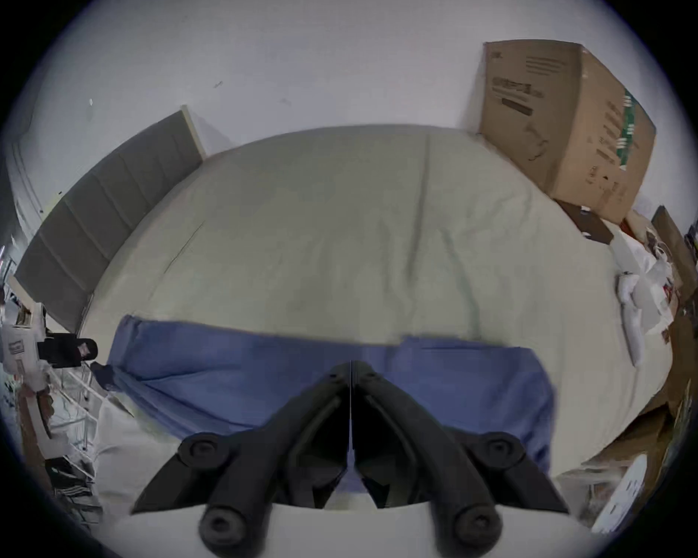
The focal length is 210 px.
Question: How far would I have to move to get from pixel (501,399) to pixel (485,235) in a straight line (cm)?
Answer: roughly 26.1 cm

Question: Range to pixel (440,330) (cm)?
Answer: Maybe 22.7 cm.

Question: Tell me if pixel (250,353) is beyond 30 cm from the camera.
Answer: No

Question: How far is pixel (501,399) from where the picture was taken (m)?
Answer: 0.164 m or so.

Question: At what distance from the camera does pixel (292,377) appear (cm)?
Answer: I'd estimate 21.1 cm.

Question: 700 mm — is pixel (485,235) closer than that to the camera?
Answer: Yes

